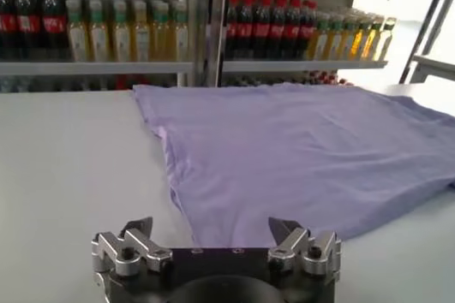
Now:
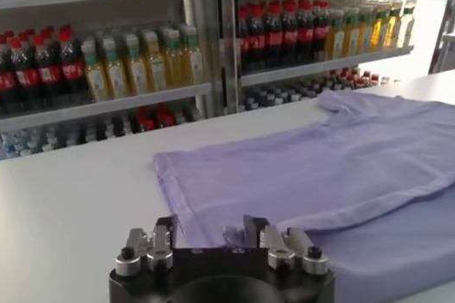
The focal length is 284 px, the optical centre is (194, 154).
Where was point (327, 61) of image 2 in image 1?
[308, 61]
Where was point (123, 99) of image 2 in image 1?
[103, 64]
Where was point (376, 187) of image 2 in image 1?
[317, 163]
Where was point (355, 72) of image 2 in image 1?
[332, 77]
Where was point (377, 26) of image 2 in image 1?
[358, 36]
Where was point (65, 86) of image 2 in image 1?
[44, 39]
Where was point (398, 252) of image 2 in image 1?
[319, 212]
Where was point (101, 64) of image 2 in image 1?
[85, 24]
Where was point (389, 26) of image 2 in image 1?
[369, 39]
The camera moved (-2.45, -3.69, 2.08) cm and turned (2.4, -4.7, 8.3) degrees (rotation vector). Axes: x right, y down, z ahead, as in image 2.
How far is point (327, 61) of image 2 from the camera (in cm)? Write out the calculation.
In image 1: (308, 61)
Lens distortion: small
With the camera's turn undone = (308, 61) rotated by (-2.4, 4.7, -8.3) degrees = (320, 54)
Parallax in x = 320 - 327 = -7 px, too small to triangulate
Depth ≈ 117.6 cm
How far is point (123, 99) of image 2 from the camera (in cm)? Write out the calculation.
In image 1: (103, 64)
Lens distortion: small
With the camera's turn undone = (103, 64) rotated by (-2.4, 4.7, -8.3) degrees = (118, 91)
Parallax in y = 91 - 99 = -8 px, too small to triangulate
Depth ≈ 99.4 cm
